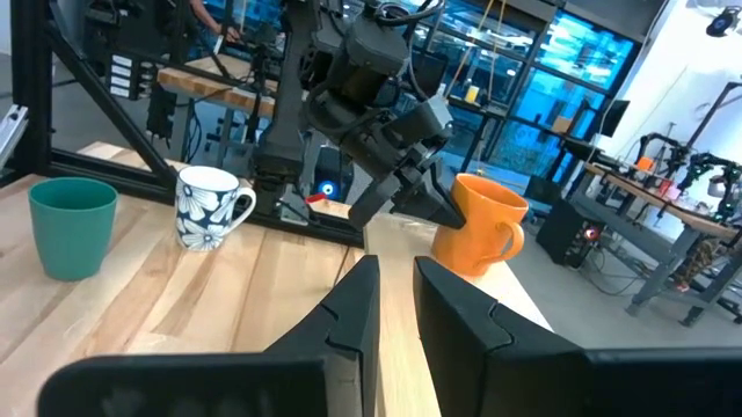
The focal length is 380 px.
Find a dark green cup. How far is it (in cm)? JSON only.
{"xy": [86, 216], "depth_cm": 39.3}
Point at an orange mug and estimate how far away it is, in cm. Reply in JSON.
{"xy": [470, 247], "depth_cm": 43.5}
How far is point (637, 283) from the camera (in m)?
3.249
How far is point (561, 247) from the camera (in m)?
3.388
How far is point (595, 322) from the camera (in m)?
2.607
